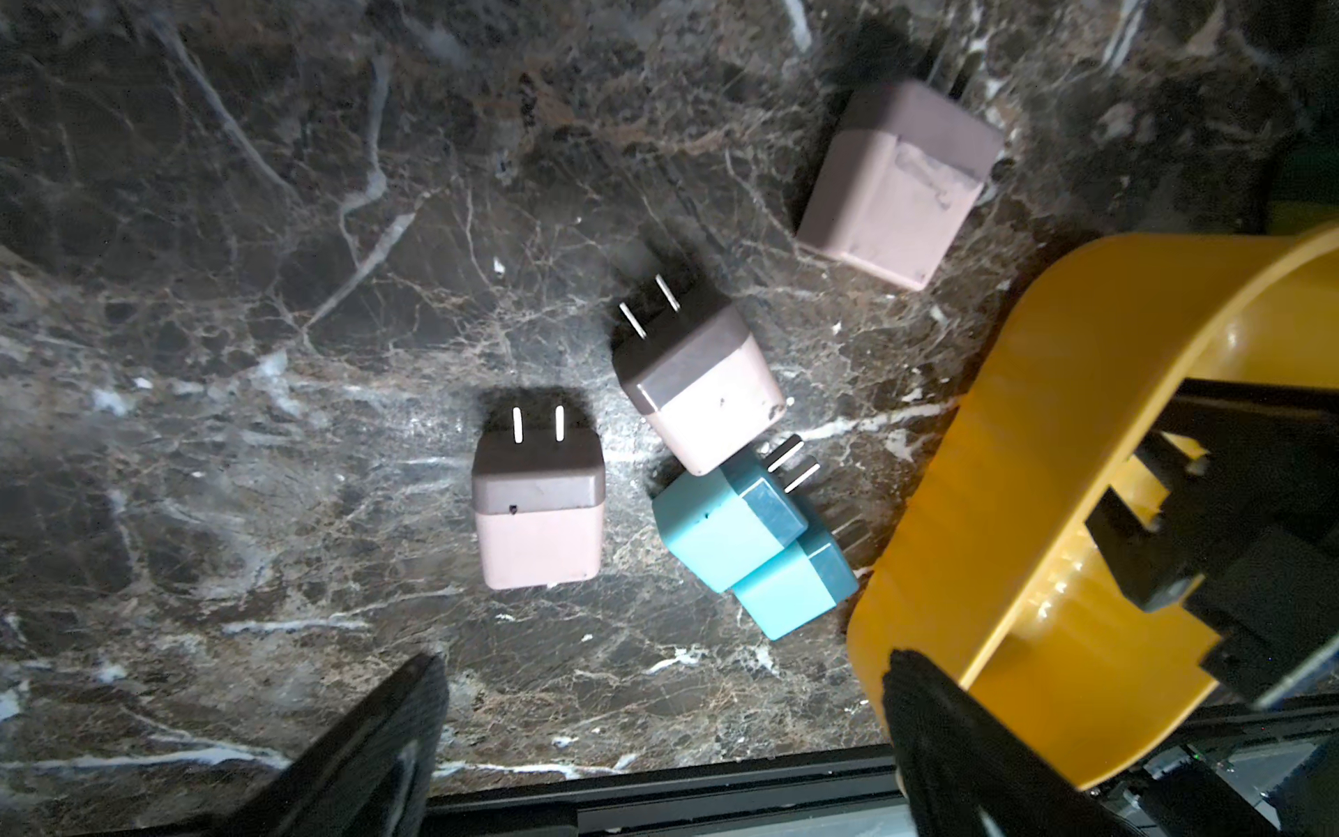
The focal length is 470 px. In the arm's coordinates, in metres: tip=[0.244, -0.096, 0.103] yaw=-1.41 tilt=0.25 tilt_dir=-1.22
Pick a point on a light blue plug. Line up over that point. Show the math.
Light blue plug: at (802, 582)
Where the gripper would land: (602, 450)
Gap right in the image: about 0.073 m
Gap up in the image: about -0.051 m
Image right, in the arm's axes = (cos(yaw), sin(yaw)) = (cos(-1.41), sin(-1.41)) = (0.160, -0.987)
Image up, in the arm's axes = (-sin(yaw), cos(yaw)) = (0.987, 0.160)
Move = gap right * image right + gap up * image up = 0.073 * (0.160, -0.987) + (-0.051) * (0.987, 0.160) = (-0.039, -0.080) m
New position = tip + move = (0.244, -0.096) + (-0.039, -0.080) = (0.205, -0.176) m
Distance to move = sqrt((-0.039)^2 + (-0.080)^2) = 0.089 m
Lined up before moving (within 0.02 m)? 0.089 >= 0.02, so no
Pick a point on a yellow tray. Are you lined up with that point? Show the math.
Yellow tray: at (992, 591)
Where the gripper would land: (602, 450)
Gap right in the image: about 0.125 m
Gap up in the image: about -0.036 m
Image right, in the arm's axes = (cos(yaw), sin(yaw)) = (cos(-1.41), sin(-1.41)) = (0.160, -0.987)
Image up, in the arm's axes = (-sin(yaw), cos(yaw)) = (0.987, 0.160)
Move = gap right * image right + gap up * image up = 0.125 * (0.160, -0.987) + (-0.036) * (0.987, 0.160) = (-0.016, -0.129) m
New position = tip + move = (0.244, -0.096) + (-0.016, -0.129) = (0.228, -0.225) m
Distance to move = sqrt((-0.016)^2 + (-0.129)^2) = 0.130 m
Lined up (within 0.02 m)? 0.130 >= 0.02, so no
